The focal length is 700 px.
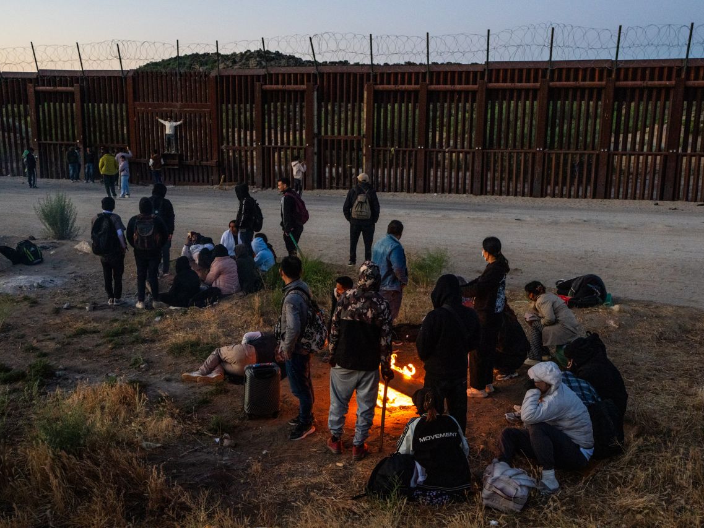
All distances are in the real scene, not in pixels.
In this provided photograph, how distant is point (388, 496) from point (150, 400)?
3018 millimetres

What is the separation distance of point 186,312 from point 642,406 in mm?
6094

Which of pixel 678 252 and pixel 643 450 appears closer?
pixel 643 450

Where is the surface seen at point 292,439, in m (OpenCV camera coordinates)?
(-0.53, 1.57, 6.28)

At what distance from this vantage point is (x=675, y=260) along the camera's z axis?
1247cm

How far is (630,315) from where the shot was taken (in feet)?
30.9

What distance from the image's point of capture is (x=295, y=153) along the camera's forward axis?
23.0 meters

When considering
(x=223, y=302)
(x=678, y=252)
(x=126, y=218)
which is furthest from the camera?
(x=126, y=218)

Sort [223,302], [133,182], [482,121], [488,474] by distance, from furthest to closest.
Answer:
[133,182], [482,121], [223,302], [488,474]

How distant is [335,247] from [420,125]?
9318mm

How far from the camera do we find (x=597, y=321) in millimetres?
9306

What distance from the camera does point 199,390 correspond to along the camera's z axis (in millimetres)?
7355

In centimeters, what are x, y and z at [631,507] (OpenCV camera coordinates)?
(200, 175, 505)

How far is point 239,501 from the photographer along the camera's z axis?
5.26 metres

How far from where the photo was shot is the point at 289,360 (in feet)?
20.0

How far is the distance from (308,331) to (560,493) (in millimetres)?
2391

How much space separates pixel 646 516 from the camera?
16.3ft

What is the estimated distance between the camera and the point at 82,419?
231 inches

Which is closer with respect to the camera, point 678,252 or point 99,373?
point 99,373

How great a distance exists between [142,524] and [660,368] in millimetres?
5716

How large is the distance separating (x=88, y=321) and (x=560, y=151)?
15.2 metres

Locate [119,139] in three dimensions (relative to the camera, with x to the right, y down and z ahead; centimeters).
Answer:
(-829, -443, 2491)

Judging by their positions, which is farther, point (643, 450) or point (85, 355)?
point (85, 355)
